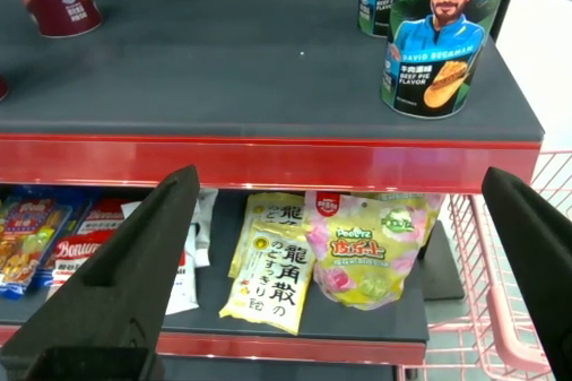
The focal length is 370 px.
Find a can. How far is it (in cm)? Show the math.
Pixel: (441, 16)
Opposite edges: (388, 43), (477, 54)
Apparent size = sqrt((477 - 388)^2 + (54 - 43)^2) = 90 px
Actual size: about 5.9 cm
Distance from the camera = focal length * actual size / apparent size = 370 * 5.9 / 90 = 24.3 cm
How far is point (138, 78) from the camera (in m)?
0.327
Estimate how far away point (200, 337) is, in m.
0.597
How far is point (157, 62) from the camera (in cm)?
34.6
